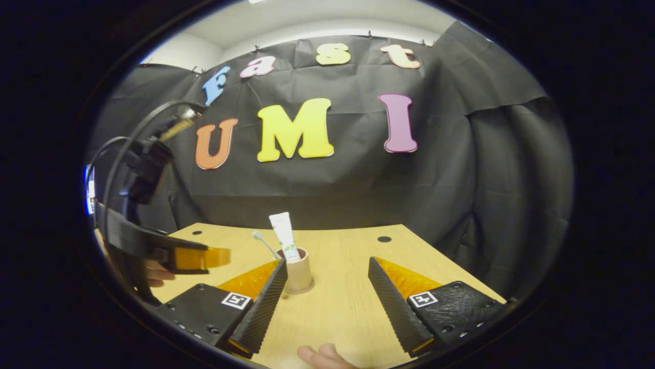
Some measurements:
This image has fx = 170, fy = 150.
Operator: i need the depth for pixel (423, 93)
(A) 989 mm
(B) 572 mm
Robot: (B) 572 mm
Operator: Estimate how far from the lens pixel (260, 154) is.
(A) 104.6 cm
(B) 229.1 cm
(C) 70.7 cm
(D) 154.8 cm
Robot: (C) 70.7 cm
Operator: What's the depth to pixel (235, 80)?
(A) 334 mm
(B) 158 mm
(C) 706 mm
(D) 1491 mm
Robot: (C) 706 mm
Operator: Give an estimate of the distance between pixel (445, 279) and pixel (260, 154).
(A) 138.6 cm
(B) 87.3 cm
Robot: (B) 87.3 cm
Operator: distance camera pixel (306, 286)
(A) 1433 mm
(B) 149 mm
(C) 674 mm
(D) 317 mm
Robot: (D) 317 mm
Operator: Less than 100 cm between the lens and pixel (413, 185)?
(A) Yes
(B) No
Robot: (A) Yes
